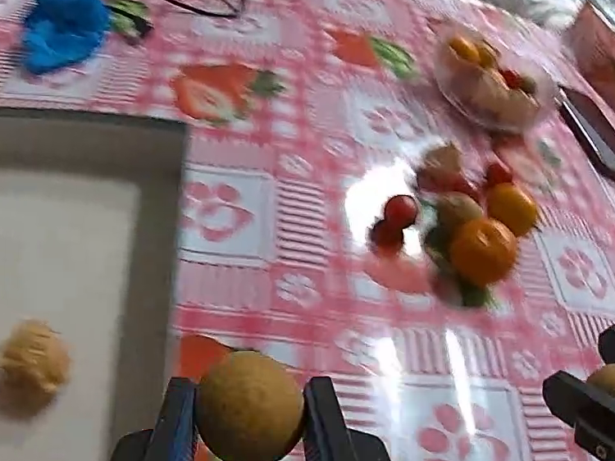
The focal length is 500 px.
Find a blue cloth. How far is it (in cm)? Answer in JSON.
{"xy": [61, 28], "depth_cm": 35.7}
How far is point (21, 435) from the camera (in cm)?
17.1
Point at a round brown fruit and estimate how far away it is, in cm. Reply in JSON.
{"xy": [250, 419], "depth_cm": 10.2}
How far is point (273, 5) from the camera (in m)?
0.462
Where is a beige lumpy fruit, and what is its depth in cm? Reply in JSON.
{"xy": [33, 358], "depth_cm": 16.6}
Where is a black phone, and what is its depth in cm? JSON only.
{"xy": [601, 139], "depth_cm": 40.9}
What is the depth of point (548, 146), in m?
0.384
